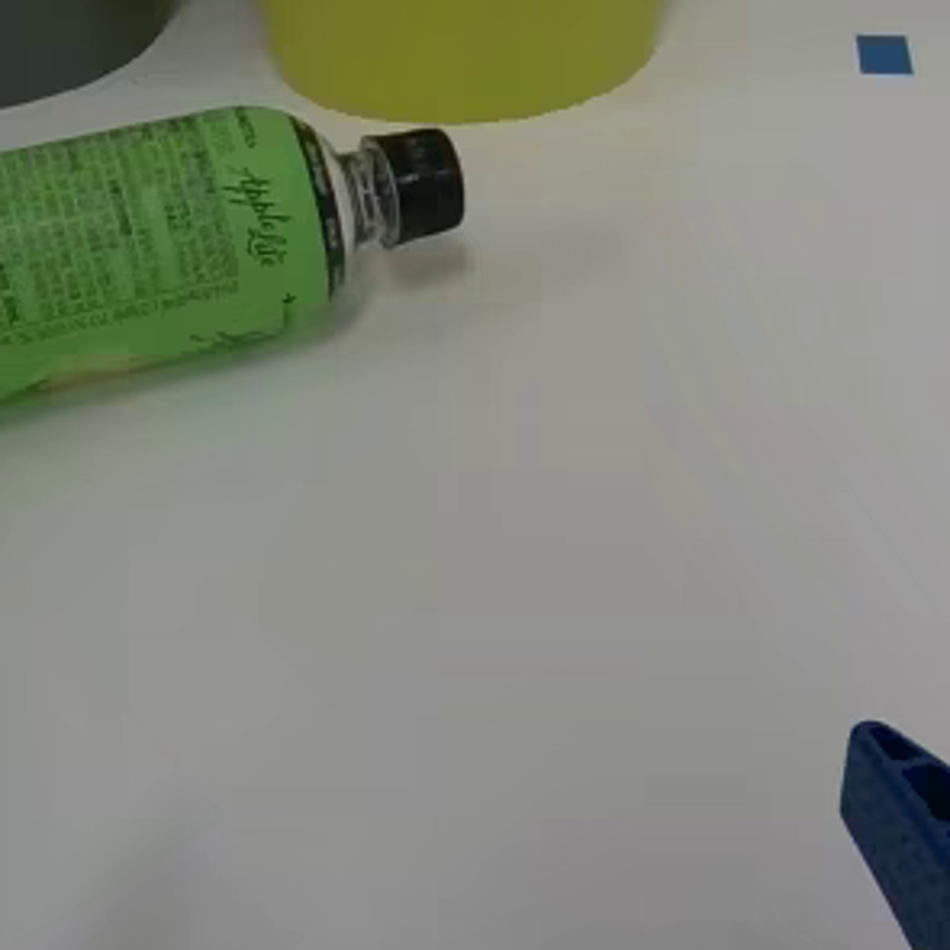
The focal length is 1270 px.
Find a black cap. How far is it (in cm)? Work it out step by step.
Pixel: (426, 172)
Opposite edges: (411, 134), (436, 234)
Span in pixels = √((436 − 411)² + (234 − 134)²) = 103 px
Real span ≈ 2.8 cm
Depth = focal length × real span / span in pixels = 1270 × 2.8 / 103 = 34.5 cm
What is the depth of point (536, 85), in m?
0.458
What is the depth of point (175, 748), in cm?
25.0
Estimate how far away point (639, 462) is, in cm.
30.8
